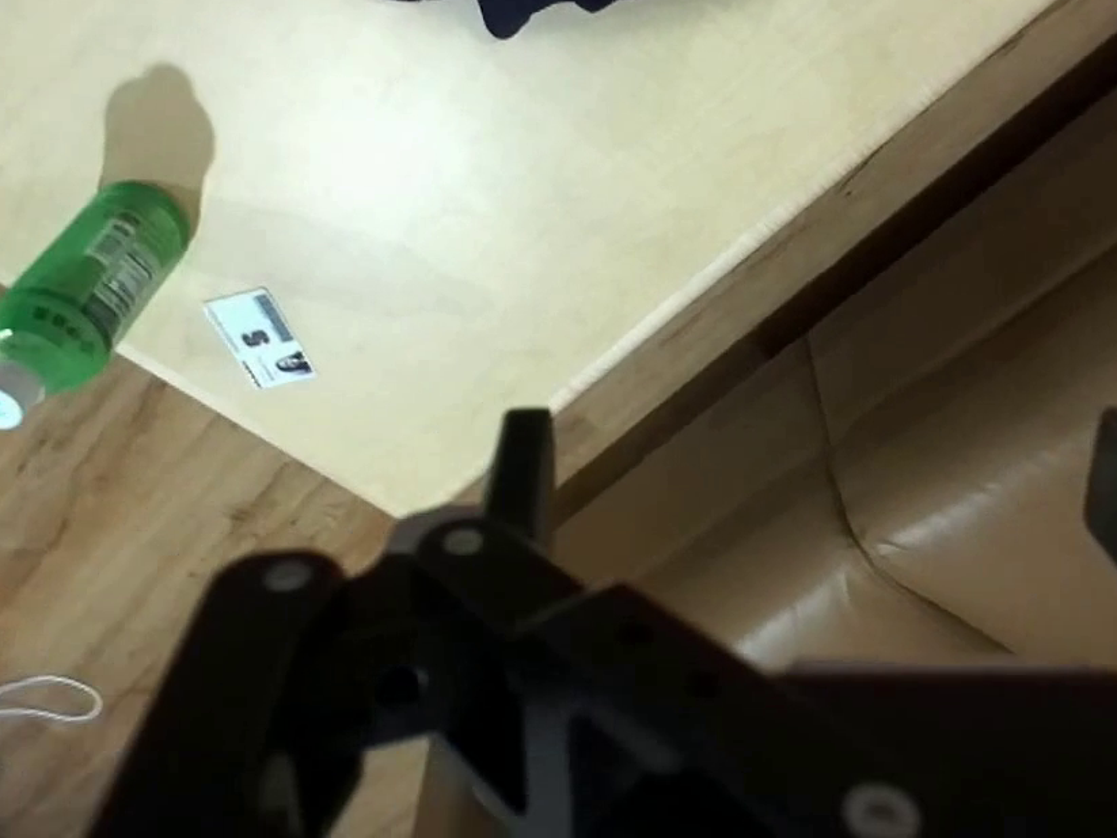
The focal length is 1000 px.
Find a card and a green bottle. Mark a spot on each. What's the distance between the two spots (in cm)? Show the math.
Card: pixel (258, 338), depth ≈ 77.7 cm
Green bottle: pixel (87, 281), depth ≈ 60.1 cm
Gap in the image plane ≈ 4.8 cm
Depth gap = 77.7 - 60.1 = 17.6 cm
Straight-line distance = √(gap in the image plane² + depth gap²) = √(4.8² + 17.6²) = 18.2 cm
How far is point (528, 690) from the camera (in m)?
0.096
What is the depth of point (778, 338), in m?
1.299
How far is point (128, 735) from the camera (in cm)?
195.4
